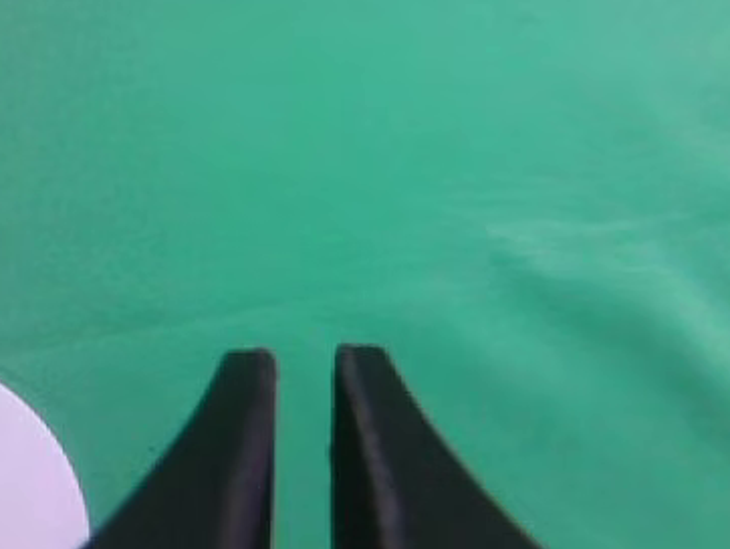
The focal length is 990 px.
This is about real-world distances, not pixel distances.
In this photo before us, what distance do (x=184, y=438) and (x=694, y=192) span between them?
0.224 metres

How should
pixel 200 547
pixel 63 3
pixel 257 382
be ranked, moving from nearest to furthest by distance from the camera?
1. pixel 200 547
2. pixel 257 382
3. pixel 63 3

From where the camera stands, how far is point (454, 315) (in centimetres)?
28.4

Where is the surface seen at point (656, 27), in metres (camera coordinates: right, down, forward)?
(0.082, -0.070, 0.283)

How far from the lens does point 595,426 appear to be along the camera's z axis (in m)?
0.289

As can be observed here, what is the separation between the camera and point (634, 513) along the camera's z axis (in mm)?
292

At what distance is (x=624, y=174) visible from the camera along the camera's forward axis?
0.935ft

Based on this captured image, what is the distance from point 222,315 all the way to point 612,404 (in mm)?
111

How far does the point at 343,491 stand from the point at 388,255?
6.91 inches

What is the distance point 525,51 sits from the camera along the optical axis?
11.01 inches

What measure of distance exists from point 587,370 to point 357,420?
198mm

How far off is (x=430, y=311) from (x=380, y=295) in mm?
15

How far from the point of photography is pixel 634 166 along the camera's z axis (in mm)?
285

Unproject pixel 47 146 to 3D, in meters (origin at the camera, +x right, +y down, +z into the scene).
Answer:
(-0.089, -0.035, 0.270)

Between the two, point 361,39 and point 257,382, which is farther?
point 361,39

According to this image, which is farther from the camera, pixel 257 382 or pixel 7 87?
pixel 7 87

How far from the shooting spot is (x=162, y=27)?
27.0 cm

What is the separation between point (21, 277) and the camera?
0.892 feet

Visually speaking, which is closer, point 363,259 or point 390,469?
point 390,469

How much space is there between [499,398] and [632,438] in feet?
0.126

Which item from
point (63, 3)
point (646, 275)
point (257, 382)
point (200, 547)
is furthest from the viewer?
point (646, 275)

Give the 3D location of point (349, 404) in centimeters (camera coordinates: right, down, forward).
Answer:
(-0.2, 1.3, 10.4)

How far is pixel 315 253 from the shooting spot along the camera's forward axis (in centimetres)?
27.9
